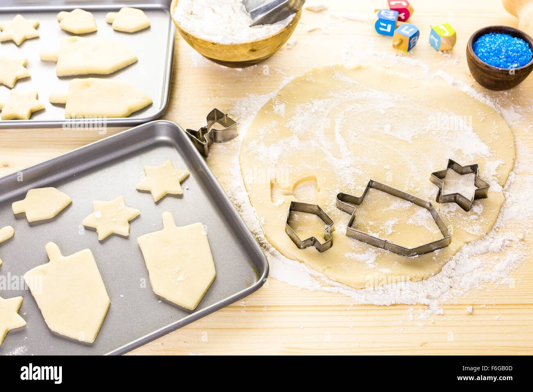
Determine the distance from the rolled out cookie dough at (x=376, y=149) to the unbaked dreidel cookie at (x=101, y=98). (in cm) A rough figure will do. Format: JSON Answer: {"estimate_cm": 28}
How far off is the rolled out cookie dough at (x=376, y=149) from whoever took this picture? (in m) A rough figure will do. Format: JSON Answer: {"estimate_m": 0.65}
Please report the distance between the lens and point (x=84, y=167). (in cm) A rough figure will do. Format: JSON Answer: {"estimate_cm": 65}
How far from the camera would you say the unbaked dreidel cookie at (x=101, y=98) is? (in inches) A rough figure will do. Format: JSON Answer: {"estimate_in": 27}
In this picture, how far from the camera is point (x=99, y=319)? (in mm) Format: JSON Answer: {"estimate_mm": 548}
